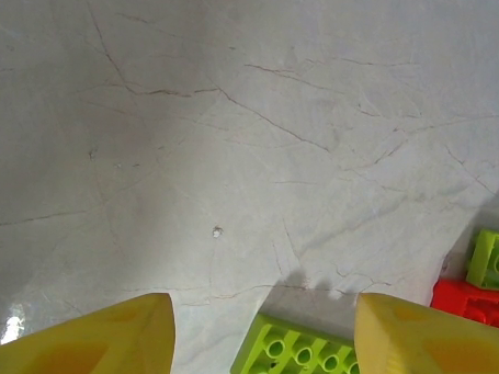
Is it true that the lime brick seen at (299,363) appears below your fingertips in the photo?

yes

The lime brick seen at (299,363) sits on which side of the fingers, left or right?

right

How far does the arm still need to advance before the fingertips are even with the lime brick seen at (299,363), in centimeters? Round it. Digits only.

7

